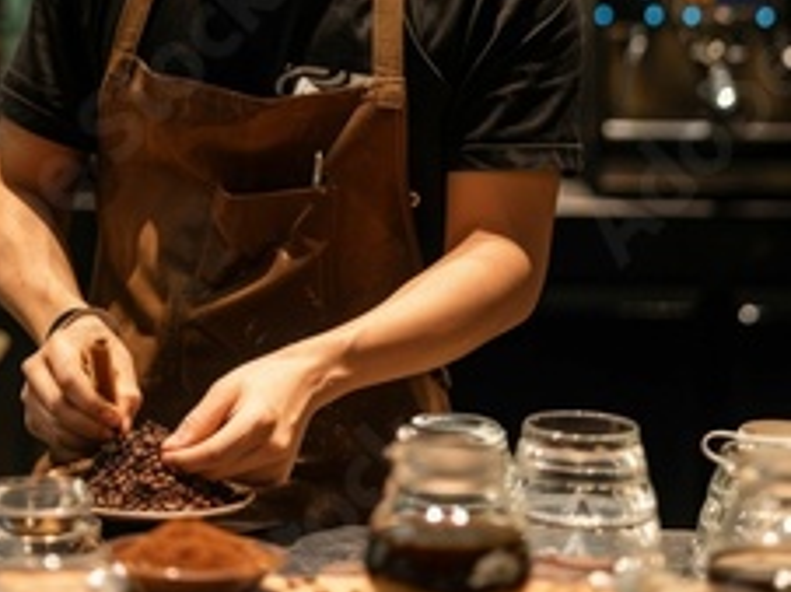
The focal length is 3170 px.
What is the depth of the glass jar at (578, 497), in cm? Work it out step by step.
Edge pixels: (588, 410), (589, 565)
True span ~ 13.4 cm
Span in pixels = sqrt((589 - 588)**2 + (565 - 410)**2) = 155 px
Depth = focal length * true span / span in pixels = 3170 * 13.4 / 155 = 274.1 cm
